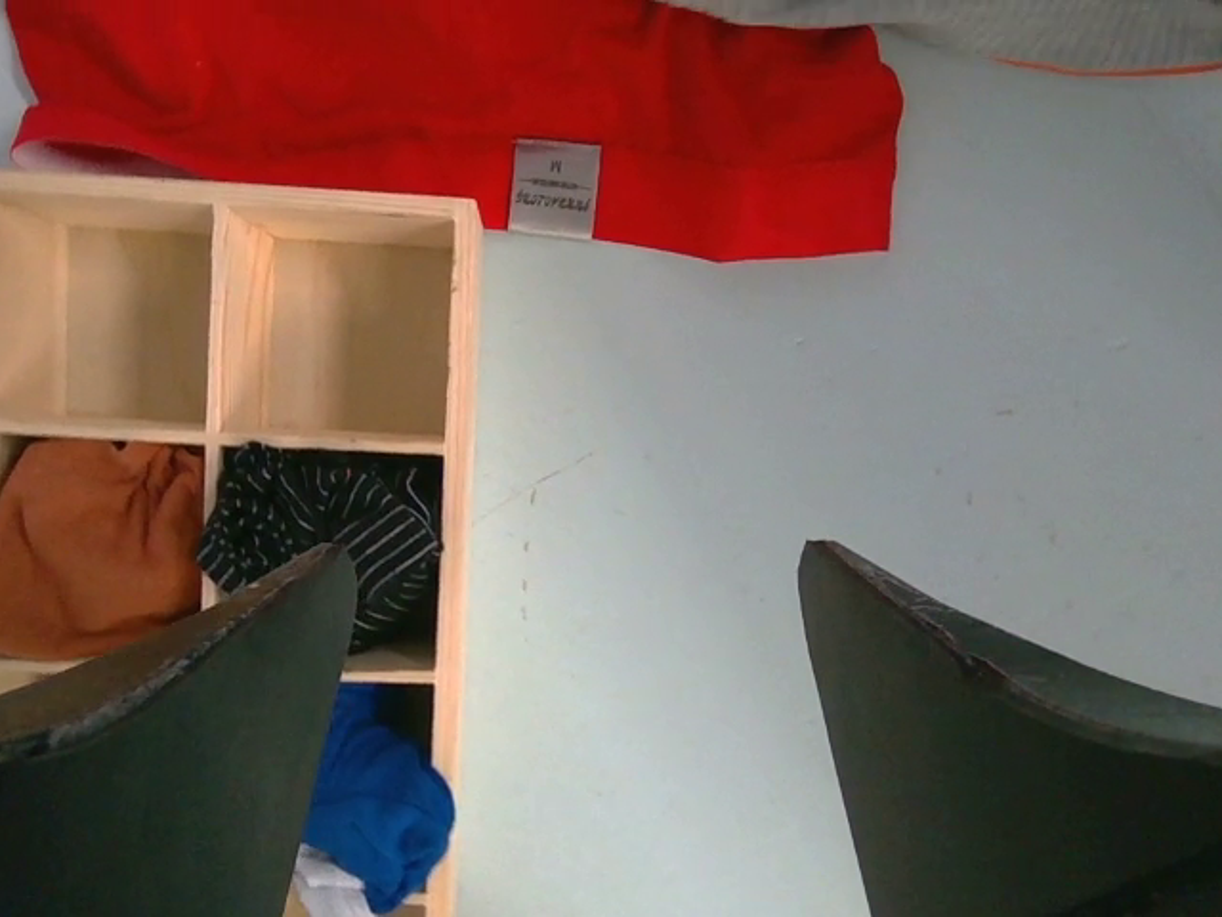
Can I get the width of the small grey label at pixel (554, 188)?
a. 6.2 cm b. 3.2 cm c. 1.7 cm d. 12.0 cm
b

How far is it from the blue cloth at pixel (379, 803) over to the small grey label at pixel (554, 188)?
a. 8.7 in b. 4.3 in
a

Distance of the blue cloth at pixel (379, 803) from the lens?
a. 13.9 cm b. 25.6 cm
b

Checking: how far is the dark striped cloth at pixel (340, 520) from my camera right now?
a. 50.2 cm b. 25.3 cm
b

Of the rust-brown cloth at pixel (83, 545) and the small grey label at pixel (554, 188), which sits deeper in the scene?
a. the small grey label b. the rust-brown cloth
a

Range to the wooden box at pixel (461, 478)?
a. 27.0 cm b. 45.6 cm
a

